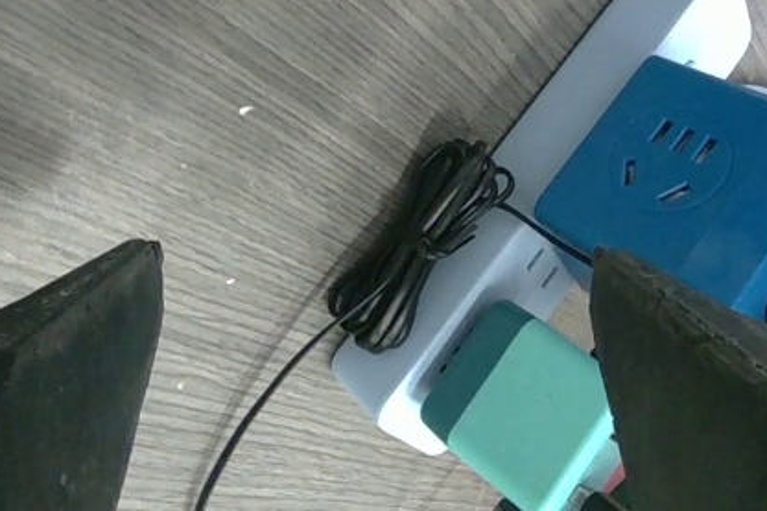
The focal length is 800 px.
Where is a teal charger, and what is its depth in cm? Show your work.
Pixel: (515, 410)
Endpoints: (454, 349), (609, 477)
Apparent size = √((609 − 454)² + (477 − 349)²) = 201 px
True size ≈ 5.0 cm
Distance from the camera = focal length × true size / apparent size = 800 × 5.0 / 201 = 19.9 cm
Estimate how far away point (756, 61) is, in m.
0.334
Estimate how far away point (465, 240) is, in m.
0.221
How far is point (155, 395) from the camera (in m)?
0.198
